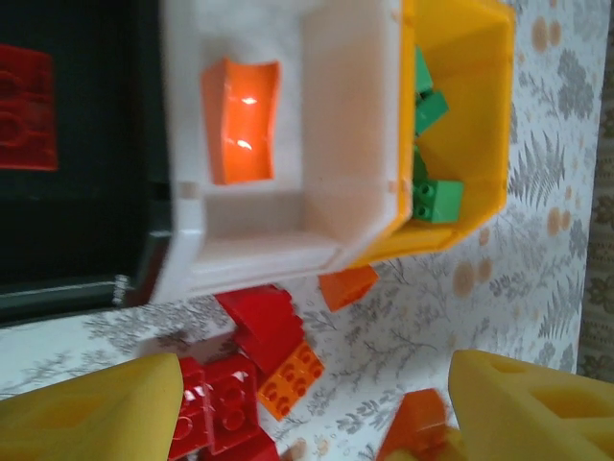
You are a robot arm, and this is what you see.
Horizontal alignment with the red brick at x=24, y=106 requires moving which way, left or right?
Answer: left
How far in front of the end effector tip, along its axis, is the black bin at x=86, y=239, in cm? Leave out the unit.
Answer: 9.7
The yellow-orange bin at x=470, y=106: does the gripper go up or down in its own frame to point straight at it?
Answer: up
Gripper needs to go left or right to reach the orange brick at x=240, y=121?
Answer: left
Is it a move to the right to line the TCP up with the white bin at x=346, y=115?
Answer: Yes.
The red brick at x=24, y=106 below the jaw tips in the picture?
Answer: No.
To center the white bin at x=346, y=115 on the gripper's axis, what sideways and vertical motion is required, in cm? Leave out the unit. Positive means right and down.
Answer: (1.9, -3.7)
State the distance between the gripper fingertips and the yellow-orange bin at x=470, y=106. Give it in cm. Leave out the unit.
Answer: 25.7
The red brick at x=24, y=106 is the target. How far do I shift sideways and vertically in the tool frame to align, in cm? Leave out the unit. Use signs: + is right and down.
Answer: (-11.9, -5.2)
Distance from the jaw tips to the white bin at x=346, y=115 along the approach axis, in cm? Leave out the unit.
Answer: 15.8
